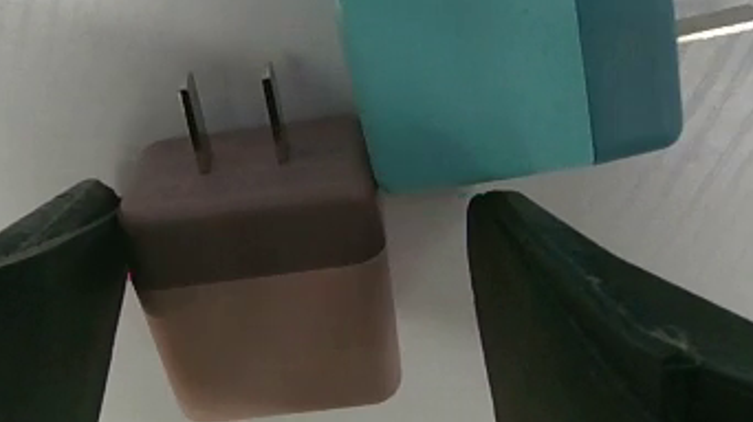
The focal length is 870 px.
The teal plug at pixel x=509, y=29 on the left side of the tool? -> no
